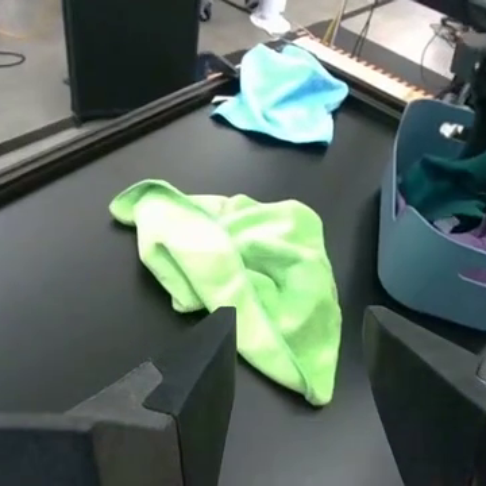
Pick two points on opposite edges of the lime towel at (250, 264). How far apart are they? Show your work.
Real span ≈ 25.5 cm
Endpoints: (139, 183), (339, 329)
Span in the image = √((339 − 139)² + (329 − 183)²) = 248 px
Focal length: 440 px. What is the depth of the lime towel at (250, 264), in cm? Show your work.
Distance from the camera = focal length × real span ÷ span in the image = 440 × 25.5 ÷ 248 = 45.2 cm
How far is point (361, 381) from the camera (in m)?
0.399
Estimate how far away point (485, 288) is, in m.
0.406
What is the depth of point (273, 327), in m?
0.386
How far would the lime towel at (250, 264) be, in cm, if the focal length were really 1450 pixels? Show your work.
Distance from the camera = focal length × real span ÷ span in the image = 1450 × 25.5 ÷ 248 = 149.1 cm
